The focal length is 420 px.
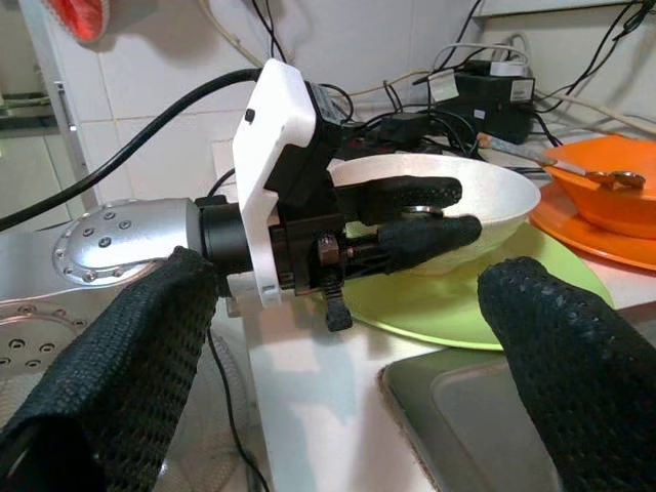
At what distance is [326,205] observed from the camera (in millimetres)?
187

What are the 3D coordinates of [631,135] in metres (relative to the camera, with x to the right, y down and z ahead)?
(0.397, -0.137, 0.537)

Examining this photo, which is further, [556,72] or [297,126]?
[556,72]

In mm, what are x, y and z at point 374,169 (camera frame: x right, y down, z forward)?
(40, -63, 365)

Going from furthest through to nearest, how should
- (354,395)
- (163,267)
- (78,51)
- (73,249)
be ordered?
(78,51)
(354,395)
(73,249)
(163,267)

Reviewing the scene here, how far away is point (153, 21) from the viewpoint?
64.9 centimetres

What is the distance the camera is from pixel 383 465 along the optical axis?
0.184 metres

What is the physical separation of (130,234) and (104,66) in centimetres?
61.6

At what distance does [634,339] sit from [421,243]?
140 mm

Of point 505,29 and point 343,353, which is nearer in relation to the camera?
point 343,353

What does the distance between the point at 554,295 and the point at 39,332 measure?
187 millimetres

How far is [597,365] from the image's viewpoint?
63 mm

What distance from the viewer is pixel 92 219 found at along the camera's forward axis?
184 millimetres

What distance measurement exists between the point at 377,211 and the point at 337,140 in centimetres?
10.8

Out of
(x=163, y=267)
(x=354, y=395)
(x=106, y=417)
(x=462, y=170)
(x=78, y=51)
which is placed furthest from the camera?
(x=78, y=51)

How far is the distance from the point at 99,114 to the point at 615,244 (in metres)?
0.743

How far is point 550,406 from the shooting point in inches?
2.87

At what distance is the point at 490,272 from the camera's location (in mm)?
93

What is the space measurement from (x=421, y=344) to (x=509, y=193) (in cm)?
15.3

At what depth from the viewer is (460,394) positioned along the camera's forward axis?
0.215 m

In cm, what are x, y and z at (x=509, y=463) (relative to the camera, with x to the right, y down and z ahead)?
(8.0, 9.9, 18.1)

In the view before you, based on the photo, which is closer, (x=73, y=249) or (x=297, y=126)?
(x=297, y=126)

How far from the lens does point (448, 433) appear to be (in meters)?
0.194
